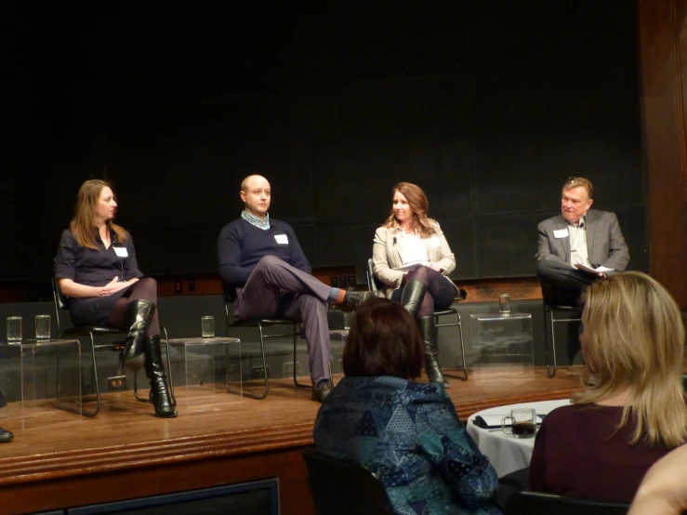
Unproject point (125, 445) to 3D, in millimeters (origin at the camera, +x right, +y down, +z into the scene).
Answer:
(-758, 653, 2732)

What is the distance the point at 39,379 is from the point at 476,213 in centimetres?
367

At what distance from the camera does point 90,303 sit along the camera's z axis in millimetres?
3711

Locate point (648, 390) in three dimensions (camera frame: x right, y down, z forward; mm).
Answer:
(610, 267, 1576)

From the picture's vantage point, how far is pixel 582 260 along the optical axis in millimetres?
4910

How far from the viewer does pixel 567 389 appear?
13.3 ft

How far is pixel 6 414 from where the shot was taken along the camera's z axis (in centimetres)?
364

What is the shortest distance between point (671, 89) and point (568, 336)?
6.69ft

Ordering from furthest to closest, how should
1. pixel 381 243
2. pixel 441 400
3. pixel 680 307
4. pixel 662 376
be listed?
pixel 680 307
pixel 381 243
pixel 441 400
pixel 662 376

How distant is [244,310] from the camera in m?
3.98

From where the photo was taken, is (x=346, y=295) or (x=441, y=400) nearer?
(x=441, y=400)

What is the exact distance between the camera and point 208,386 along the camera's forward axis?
410cm

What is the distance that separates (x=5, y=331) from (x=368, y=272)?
7.21 ft

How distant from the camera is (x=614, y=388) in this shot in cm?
162

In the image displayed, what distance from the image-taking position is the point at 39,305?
500 centimetres

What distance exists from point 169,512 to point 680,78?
486 cm

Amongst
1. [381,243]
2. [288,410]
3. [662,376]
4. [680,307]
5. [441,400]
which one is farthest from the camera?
[680,307]

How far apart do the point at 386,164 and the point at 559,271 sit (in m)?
2.25

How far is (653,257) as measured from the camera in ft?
19.5

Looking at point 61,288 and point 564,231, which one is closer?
point 61,288

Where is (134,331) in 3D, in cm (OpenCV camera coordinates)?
(-94, 33, 354)

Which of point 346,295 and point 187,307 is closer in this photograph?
point 346,295

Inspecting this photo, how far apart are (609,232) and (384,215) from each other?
2.06 m
